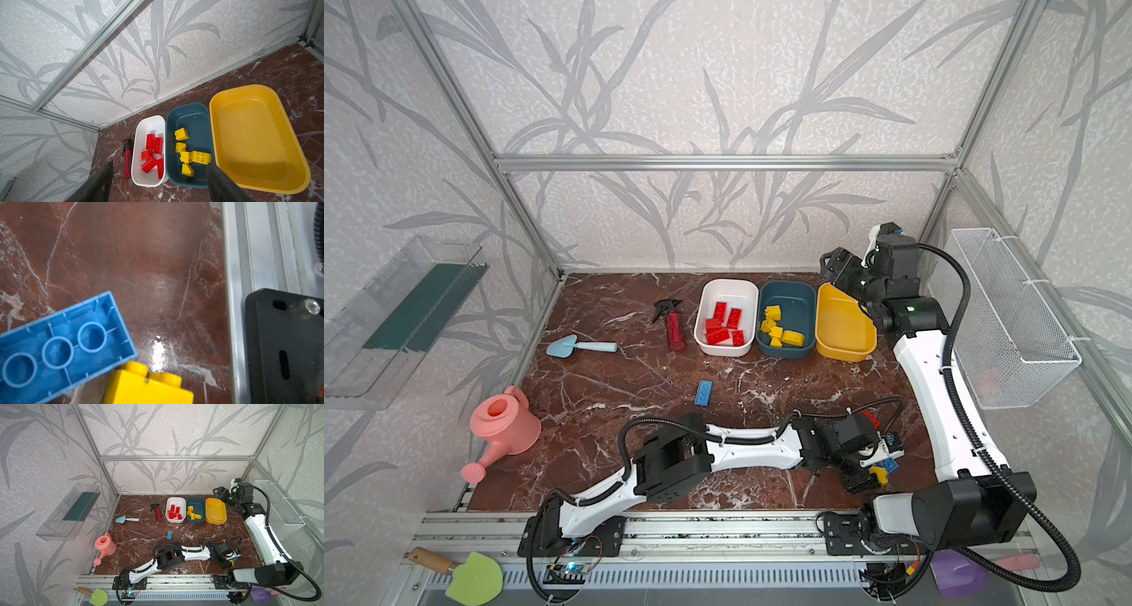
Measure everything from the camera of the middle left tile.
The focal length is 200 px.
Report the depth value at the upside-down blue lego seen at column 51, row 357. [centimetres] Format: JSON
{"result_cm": 7.9}
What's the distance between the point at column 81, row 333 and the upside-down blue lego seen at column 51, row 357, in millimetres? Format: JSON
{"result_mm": 16}
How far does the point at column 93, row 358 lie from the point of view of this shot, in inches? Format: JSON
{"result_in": 3.4}
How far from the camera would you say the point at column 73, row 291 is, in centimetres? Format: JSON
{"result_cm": 10.9}
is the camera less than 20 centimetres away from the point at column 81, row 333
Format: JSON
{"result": true}
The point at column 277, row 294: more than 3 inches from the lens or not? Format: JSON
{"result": true}
